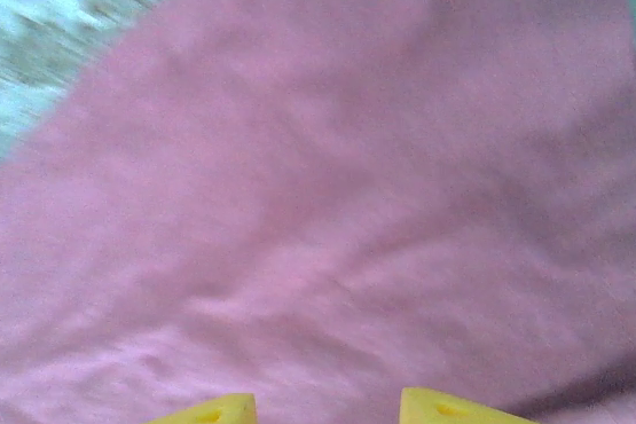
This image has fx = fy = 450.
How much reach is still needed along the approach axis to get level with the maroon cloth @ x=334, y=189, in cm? 6.7 centimetres from the fingertips.
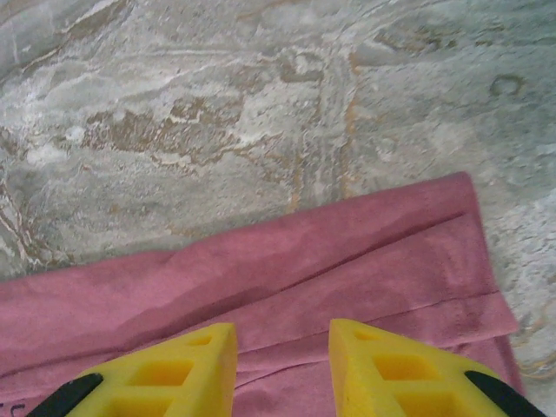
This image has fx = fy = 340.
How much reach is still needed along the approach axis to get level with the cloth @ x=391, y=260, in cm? 6.9 centimetres from the fingertips.
